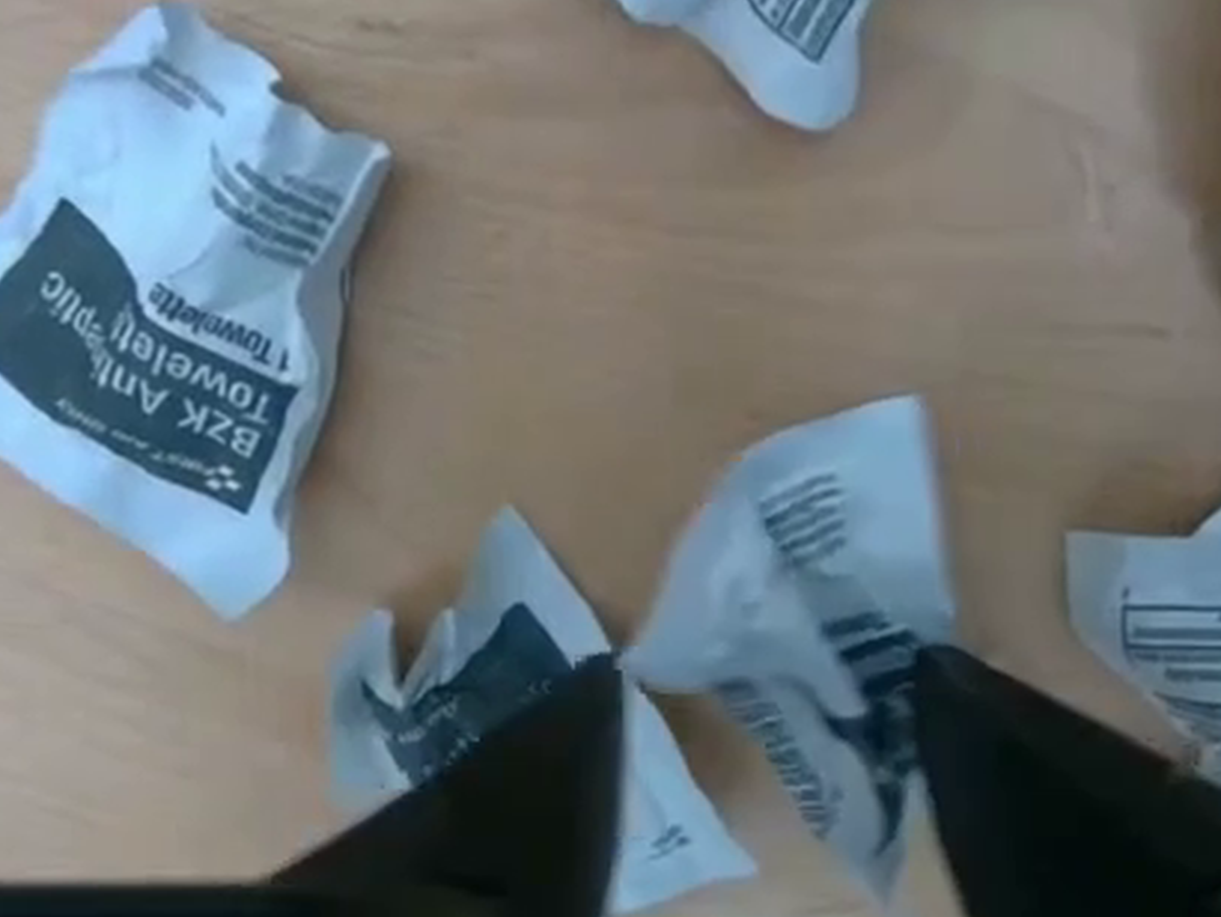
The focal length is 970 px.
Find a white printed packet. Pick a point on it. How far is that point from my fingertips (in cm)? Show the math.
Where the fingertips would meet: pixel (770, 684), depth ≈ 10.9 cm
White printed packet: pixel (129, 349), depth ≈ 10.3 cm
Forward = object depth - fingertip depth = 10.3 - 10.9 = -0.6 cm
Right of the fingertips ≈ -6.9 cm
Down from the fingertips ≈ -3.7 cm
Distance = √(forward² + right² + down²) = √((-0.6)² + (-6.9)² + (-3.7)²) = 7.9 cm
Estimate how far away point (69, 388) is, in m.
0.106
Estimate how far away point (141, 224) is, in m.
0.099
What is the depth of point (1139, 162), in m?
0.096
